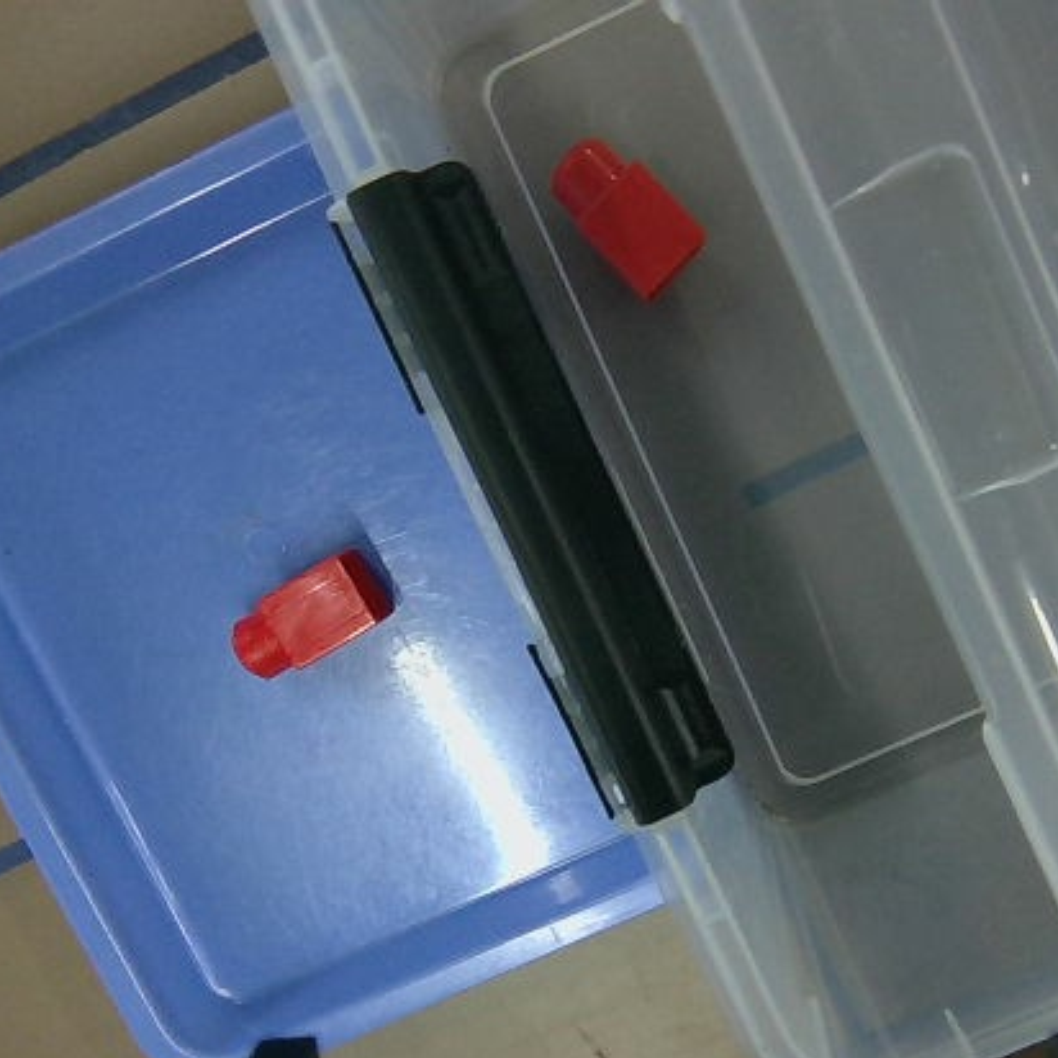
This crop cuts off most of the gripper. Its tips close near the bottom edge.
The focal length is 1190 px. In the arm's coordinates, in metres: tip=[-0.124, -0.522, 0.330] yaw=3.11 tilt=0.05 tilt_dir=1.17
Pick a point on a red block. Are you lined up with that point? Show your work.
Red block: at (337, 602)
Going straight down, the gripper lands at: (655, 748)
Error right in the picture ≈ -0.118 m
Error up in the picture ≈ 0.019 m
Picture right, in the arm's axes = (cos(yaw), sin(yaw)) = (cos(3.11), sin(3.11)) = (-1.000, 0.032)
Picture up, in the arm's axes = (-sin(yaw), cos(yaw)) = (-0.032, -1.000)
Move = error right * picture right + error up * picture up = -0.118 * (-1.000, 0.032) + 0.019 * (-0.032, -1.000) = (0.117, -0.023) m
New position = tip + move = (-0.124, -0.522) + (0.117, -0.023) = (-0.007, -0.545) m
Distance to move = sqrt(0.117^2 + (-0.023)^2) = 0.119 m
Lined up (within 0.02 m)? 0.119 >= 0.02, so no
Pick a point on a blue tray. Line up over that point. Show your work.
Blue tray: at (109, 435)
Going straight down, the gripper lands at: (655, 748)
Error right in the picture ≈ -0.213 m
Error up in the picture ≈ 0.083 m
Picture right, in the arm's axes = (cos(yaw), sin(yaw)) = (cos(3.11), sin(3.11)) = (-1.000, 0.032)
Picture up, in the arm's axes = (-sin(yaw), cos(yaw)) = (-0.032, -1.000)
Move = error right * picture right + error up * picture up = -0.213 * (-1.000, 0.032) + 0.083 * (-0.032, -1.000) = (0.210, -0.090) m
New position = tip + move = (-0.124, -0.522) + (0.210, -0.090) = (0.086, -0.612) m
Distance to move = sqrt(0.210^2 + (-0.090)^2) = 0.228 m
Lined up before moving (within 0.02 m)? 0.228 >= 0.02, so no
